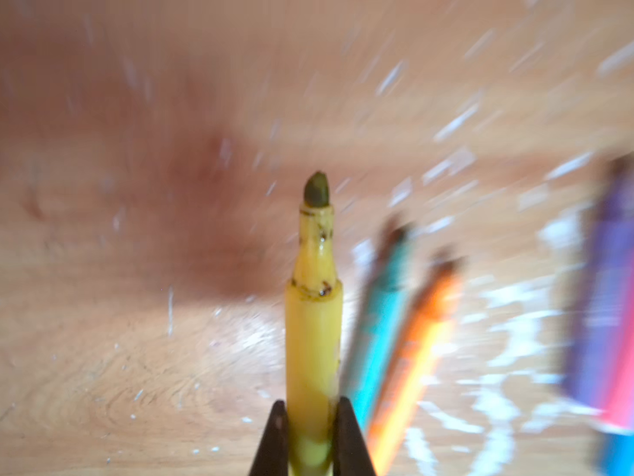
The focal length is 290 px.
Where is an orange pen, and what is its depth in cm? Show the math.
Position in the image: (426, 332)
Edges: (391, 358), (429, 374)
Apparent size = sqrt((429 - 391)**2 + (374 - 358)**2) = 41 px
Physical size ~ 1.9 cm
Depth = focal length * physical size / apparent size = 290 * 1.9 / 41 = 13.4 cm
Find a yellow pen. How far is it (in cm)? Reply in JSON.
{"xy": [314, 287], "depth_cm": 6.8}
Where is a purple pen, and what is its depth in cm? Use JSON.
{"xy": [622, 222], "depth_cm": 13.3}
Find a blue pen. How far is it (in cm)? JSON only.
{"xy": [372, 350], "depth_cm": 13.7}
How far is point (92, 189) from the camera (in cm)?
12.1
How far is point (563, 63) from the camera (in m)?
0.127
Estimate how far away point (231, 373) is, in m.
0.145
